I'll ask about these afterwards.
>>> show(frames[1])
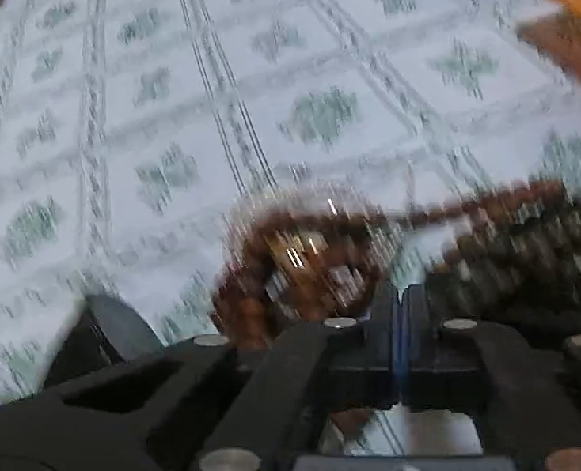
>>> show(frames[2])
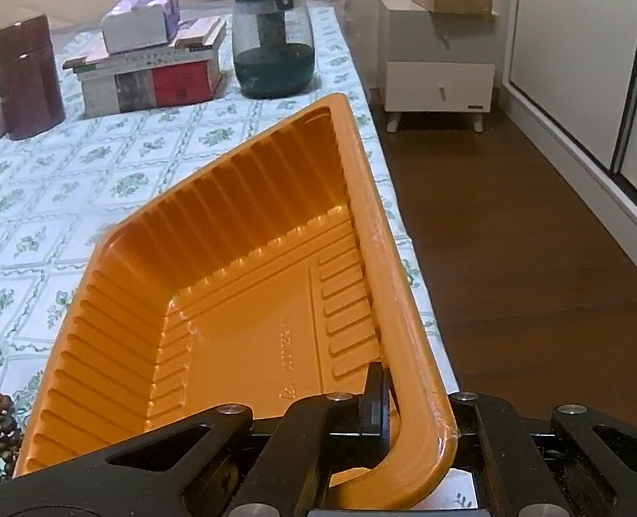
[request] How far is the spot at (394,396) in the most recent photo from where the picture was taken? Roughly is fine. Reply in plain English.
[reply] 107 millimeters from the camera.
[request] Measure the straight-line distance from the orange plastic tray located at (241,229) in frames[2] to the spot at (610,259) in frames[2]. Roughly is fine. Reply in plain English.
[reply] Roughly 1154 millimeters in a straight line.
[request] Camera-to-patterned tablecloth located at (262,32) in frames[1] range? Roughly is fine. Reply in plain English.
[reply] Around 377 millimeters.
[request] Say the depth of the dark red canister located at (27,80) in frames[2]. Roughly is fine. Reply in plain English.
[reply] I'd say 651 millimeters.
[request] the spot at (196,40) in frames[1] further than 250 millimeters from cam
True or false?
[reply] true
